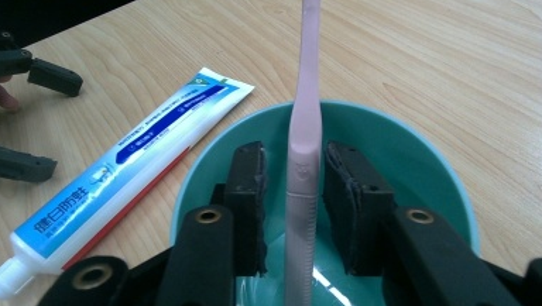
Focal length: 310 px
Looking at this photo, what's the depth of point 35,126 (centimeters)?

27.5 centimeters.

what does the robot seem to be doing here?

Putting a toothbrush in or taking it out of a cup

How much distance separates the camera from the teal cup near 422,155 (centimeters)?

10.2 centimeters.

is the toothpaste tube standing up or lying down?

It's lying flat on the table.

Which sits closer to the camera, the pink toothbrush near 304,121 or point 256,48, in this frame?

The pink toothbrush near 304,121.

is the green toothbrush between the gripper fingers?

The toothbrush between the fingers is pink, not green.

